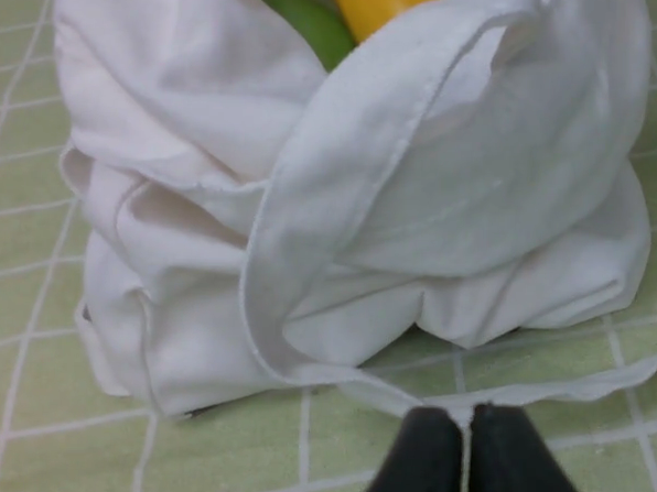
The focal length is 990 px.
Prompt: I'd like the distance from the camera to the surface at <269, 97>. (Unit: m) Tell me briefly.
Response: The range from the camera to the surface at <269, 97> is 0.245 m.

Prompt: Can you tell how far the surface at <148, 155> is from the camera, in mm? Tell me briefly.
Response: The camera sees the surface at <148, 155> at a depth of 254 mm.

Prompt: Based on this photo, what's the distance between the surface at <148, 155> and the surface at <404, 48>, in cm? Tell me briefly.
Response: Taking depth into account, the surface at <148, 155> and the surface at <404, 48> are 7.7 cm apart.

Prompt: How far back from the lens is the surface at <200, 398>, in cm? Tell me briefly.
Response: Seen from the camera, the surface at <200, 398> lies at a depth of 29.6 cm.

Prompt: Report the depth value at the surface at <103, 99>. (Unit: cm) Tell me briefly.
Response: The surface at <103, 99> appears at a camera distance of 26.4 cm.

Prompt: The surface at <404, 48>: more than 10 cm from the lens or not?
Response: Yes

